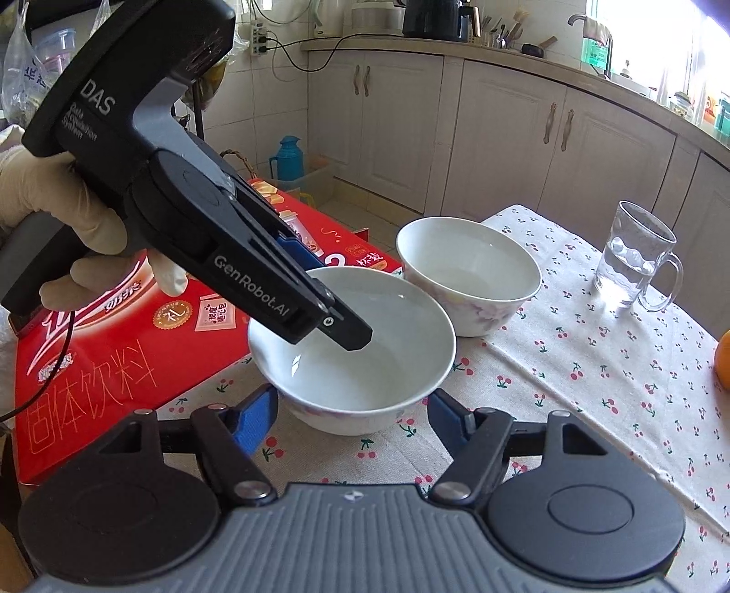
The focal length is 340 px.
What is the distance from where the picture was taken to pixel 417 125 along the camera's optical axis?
1.148 metres

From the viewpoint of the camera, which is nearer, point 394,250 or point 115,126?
point 115,126

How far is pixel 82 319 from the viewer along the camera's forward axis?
268 mm

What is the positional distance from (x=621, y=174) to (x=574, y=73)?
0.323m

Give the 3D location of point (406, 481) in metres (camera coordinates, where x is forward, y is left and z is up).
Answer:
(0.166, -0.028, -0.091)

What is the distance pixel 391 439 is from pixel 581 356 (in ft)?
0.586

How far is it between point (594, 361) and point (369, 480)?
0.689 feet

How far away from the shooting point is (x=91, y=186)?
0.295 ft

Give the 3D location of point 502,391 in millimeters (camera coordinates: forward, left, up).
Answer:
(211, -100, -53)

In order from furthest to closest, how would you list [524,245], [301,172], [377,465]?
[301,172] → [524,245] → [377,465]

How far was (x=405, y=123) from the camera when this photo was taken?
3.866ft

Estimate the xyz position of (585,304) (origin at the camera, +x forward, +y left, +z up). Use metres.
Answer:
(0.285, -0.233, 0.009)

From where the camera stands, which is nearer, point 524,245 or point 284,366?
point 284,366

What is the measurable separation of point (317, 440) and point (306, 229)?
27.8cm

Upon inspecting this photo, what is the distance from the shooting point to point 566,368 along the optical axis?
22.6cm

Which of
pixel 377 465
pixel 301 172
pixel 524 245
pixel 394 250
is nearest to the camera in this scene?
pixel 377 465

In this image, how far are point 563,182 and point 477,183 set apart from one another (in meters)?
0.325

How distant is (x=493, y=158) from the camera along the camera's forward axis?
1.003m

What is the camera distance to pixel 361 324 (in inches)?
6.11

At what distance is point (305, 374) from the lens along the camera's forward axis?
188 mm

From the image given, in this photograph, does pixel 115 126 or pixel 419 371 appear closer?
pixel 115 126

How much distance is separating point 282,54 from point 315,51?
0.158 meters

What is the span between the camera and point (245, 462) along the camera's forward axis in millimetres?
66
